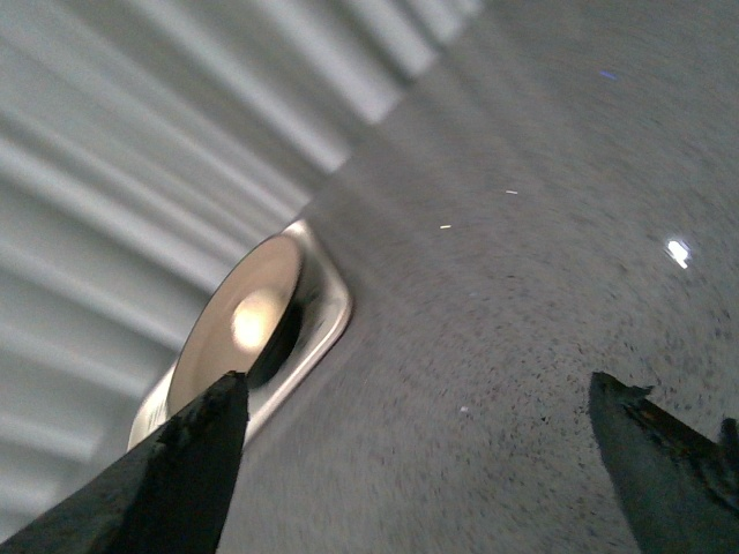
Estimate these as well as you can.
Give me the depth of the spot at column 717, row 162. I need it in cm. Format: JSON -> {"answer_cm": 25.9}
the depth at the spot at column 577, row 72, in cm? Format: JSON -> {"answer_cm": 40.6}
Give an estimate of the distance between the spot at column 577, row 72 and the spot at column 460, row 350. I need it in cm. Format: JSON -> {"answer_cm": 28.2}
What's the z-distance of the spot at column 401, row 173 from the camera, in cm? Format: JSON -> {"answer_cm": 54.8}
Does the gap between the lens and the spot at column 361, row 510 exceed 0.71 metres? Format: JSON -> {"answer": false}
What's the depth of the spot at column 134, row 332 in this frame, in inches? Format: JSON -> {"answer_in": 27.0}
